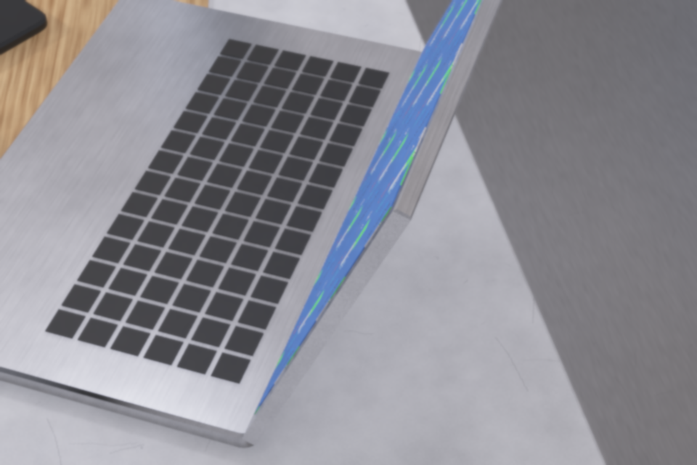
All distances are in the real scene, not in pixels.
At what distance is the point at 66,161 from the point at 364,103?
18.7cm

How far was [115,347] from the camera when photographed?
70.3 cm

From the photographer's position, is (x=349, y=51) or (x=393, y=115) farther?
(x=349, y=51)

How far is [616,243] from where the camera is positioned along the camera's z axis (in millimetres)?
1894

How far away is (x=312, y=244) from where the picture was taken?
0.756m

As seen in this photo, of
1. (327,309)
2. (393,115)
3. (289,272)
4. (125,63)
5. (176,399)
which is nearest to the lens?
(327,309)

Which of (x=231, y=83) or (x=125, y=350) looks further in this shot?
(x=231, y=83)

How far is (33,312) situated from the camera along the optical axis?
2.365ft

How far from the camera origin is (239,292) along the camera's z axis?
0.729m

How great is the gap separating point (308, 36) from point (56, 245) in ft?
0.773

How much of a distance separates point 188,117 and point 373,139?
0.116 meters

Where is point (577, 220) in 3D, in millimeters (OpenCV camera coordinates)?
(330, -17, 1924)

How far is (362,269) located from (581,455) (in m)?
0.195

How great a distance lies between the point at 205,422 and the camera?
671mm

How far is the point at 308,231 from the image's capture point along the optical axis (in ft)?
2.502

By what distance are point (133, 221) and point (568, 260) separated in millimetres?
1186

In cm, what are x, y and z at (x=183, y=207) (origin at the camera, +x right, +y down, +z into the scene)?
(-9.6, -1.5, 77.5)

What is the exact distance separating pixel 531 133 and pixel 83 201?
135.4 centimetres

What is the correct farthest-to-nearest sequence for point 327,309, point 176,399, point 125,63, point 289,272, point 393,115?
point 125,63 > point 393,115 > point 289,272 > point 176,399 > point 327,309

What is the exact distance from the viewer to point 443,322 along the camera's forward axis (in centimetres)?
73.4

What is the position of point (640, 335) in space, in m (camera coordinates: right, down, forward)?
(0.387, 0.137, 1.777)

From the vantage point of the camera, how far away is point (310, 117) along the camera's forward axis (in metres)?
0.829

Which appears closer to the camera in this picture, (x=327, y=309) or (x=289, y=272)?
(x=327, y=309)
